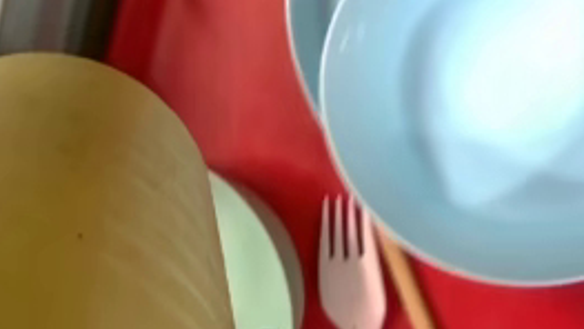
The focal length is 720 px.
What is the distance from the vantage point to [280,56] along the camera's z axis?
29.7cm

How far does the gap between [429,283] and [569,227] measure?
0.057 meters

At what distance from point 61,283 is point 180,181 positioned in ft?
0.128

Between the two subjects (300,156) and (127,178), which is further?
(300,156)

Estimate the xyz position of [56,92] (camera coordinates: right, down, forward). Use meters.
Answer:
(-0.036, -0.011, 0.108)

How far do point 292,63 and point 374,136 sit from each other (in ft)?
0.171

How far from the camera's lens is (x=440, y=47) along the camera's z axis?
0.272 m

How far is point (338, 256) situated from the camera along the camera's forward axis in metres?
0.291

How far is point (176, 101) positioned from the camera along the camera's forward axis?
31.6 cm

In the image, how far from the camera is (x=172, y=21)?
12.33 inches

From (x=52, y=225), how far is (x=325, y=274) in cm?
22.6

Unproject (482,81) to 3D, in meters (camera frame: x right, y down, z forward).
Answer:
(0.069, -0.031, 0.268)

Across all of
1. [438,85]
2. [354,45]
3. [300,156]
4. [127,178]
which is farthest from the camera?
[300,156]

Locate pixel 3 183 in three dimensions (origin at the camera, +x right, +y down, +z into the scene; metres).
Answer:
(-0.032, 0.002, 0.078)

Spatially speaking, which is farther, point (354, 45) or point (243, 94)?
point (243, 94)

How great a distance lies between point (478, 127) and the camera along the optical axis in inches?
10.62

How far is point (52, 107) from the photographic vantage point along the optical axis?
0.102 metres

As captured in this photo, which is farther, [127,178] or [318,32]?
[318,32]

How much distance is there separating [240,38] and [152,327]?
0.241m

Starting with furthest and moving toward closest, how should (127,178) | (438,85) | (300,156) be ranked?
1. (300,156)
2. (438,85)
3. (127,178)

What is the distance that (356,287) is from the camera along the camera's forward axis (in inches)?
11.42

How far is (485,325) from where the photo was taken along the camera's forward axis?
27.9 cm

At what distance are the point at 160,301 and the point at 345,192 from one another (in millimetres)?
219
